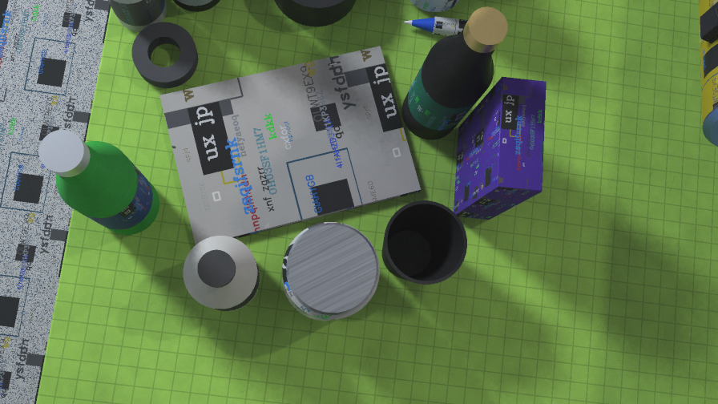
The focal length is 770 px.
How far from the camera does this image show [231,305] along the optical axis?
2.156ft

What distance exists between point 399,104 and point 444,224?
0.512 feet

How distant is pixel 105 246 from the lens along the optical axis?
2.448ft

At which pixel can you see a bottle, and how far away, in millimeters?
(221, 273), 622 millimeters

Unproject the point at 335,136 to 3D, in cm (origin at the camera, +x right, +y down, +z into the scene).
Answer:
(-2.4, -6.6, 77.7)

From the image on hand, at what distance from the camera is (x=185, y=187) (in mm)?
754

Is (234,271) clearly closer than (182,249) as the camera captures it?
Yes

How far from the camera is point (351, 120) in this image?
78.1 centimetres

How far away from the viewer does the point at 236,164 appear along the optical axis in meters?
0.762

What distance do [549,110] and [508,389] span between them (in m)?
0.293

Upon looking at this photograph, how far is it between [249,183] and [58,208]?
96.3 centimetres

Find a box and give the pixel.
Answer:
(501, 150)

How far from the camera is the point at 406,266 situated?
76.7cm

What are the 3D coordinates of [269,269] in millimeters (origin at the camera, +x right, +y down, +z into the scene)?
(-88, 67, 758)

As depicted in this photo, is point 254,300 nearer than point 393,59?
Yes

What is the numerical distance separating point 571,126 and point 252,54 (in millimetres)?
344

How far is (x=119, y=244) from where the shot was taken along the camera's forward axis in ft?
2.453

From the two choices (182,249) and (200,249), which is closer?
(200,249)

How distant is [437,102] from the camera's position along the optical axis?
0.680 metres
